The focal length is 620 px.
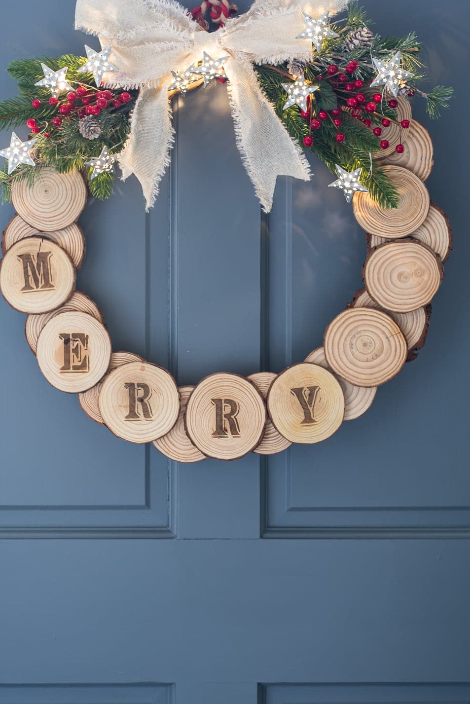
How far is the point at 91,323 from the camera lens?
3.01ft

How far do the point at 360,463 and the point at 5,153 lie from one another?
2.34 ft

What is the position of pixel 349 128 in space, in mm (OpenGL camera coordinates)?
(162, 317, -883)

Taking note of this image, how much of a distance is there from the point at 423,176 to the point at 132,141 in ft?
1.40

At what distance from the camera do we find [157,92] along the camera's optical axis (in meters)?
0.88

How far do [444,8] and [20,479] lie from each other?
3.31ft

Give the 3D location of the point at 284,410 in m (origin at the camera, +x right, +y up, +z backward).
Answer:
(0.07, -0.09, -0.91)

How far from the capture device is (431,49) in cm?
100

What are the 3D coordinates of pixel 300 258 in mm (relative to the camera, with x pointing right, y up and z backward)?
(105, 150, -995)

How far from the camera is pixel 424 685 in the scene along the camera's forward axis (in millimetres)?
1004

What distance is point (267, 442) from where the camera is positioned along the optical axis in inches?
36.4

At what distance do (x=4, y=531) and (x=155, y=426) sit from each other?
318 millimetres

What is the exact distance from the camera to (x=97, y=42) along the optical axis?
3.17 feet

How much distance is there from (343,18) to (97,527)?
87 cm

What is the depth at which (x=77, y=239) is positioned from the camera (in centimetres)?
93

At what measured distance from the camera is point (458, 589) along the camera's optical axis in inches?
39.3

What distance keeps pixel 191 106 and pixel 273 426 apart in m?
0.51

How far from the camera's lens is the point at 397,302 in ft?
2.98
